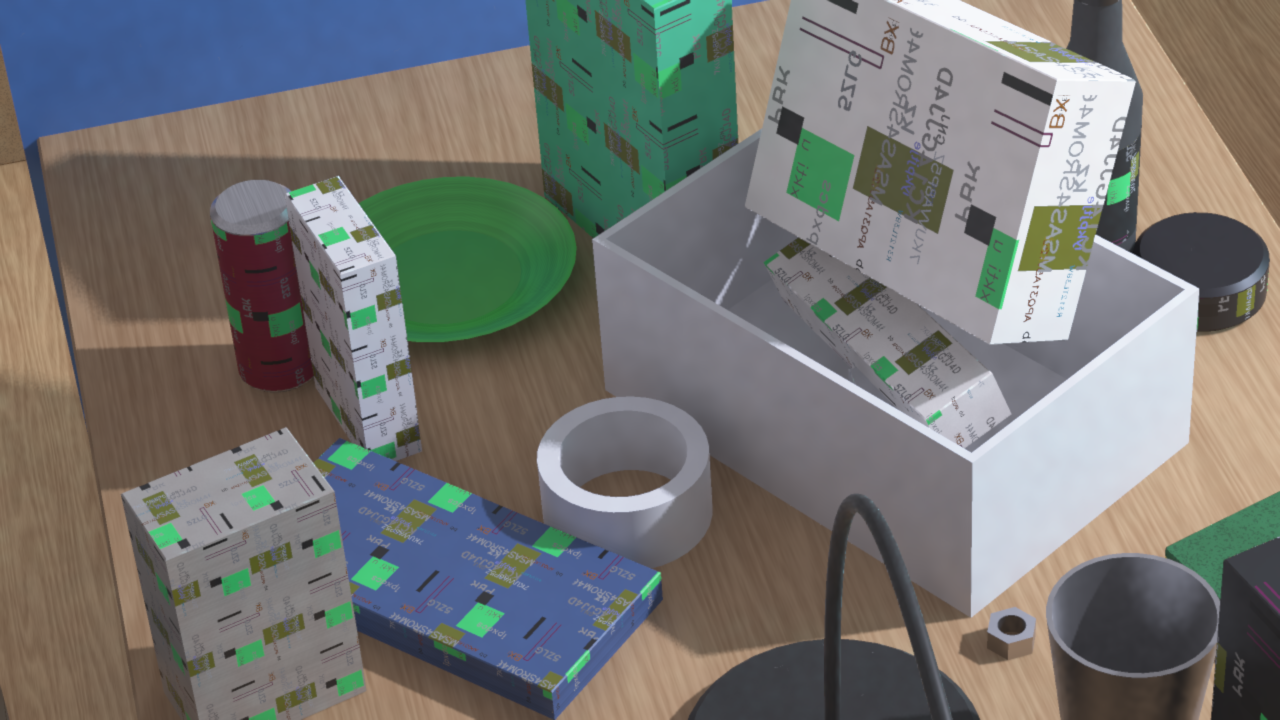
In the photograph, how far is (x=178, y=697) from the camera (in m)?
1.83

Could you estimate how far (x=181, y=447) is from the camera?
202.3cm

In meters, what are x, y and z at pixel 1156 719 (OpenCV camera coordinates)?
(0.269, 0.187, 1.701)

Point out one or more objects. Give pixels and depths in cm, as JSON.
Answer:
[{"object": "box", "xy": [247, 585], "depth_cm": 176.0}, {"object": "nut", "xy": [1011, 642], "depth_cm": 183.6}]

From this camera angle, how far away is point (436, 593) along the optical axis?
1878mm

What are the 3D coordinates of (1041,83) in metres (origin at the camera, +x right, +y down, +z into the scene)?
(0.222, -0.153, 1.806)

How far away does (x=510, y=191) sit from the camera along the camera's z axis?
2171 mm

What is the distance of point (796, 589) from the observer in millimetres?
1897

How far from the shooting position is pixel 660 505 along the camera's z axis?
188.9 centimetres

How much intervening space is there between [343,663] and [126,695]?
3.239ft

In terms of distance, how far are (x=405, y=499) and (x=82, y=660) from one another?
949 millimetres

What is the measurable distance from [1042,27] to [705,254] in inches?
15.71

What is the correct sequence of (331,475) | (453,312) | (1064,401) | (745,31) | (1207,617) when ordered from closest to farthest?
1. (1207,617)
2. (1064,401)
3. (331,475)
4. (453,312)
5. (745,31)

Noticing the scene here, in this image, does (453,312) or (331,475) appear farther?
(453,312)

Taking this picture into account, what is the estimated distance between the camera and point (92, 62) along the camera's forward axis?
7.393ft

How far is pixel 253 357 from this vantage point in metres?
2.04

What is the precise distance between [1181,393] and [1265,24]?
5.141 feet

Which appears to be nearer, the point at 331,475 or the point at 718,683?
the point at 718,683
